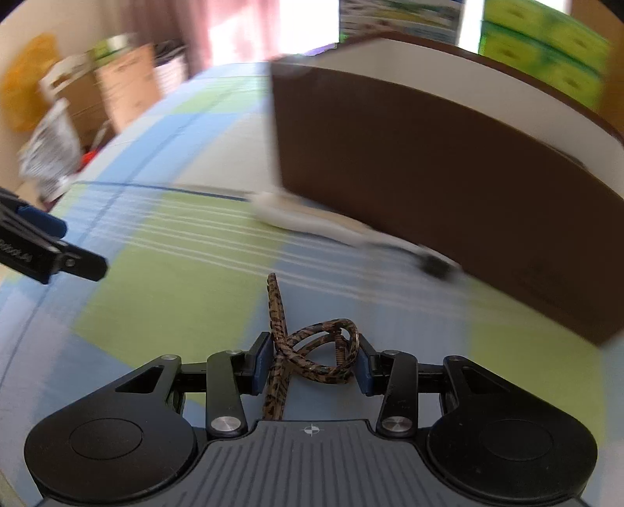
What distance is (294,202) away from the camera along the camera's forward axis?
236 mm

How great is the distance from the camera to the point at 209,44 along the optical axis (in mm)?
1105

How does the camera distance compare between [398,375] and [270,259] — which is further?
[270,259]

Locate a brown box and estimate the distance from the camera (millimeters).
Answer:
(429, 187), 172 millimeters

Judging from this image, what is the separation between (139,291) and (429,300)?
0.220 meters

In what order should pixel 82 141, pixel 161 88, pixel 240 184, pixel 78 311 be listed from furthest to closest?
1. pixel 161 88
2. pixel 82 141
3. pixel 240 184
4. pixel 78 311

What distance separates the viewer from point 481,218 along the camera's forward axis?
0.163m

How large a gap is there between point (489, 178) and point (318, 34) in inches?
57.29

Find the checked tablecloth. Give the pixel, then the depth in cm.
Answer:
[168, 281], 20.8 cm

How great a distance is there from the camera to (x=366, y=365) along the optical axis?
0.328ft

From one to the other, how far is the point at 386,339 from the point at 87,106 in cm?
123.0

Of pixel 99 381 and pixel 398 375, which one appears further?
pixel 99 381

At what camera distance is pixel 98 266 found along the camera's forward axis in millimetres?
163

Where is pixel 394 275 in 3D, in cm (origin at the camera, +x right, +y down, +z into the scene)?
(6.0, 0.4, 20.7)

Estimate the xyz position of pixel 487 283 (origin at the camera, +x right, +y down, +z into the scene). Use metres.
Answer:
(0.138, 0.010, 0.198)

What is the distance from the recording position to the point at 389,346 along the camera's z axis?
0.577ft

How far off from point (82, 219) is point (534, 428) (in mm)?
394

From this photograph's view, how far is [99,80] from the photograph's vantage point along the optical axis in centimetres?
65.6

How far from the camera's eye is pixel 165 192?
273mm
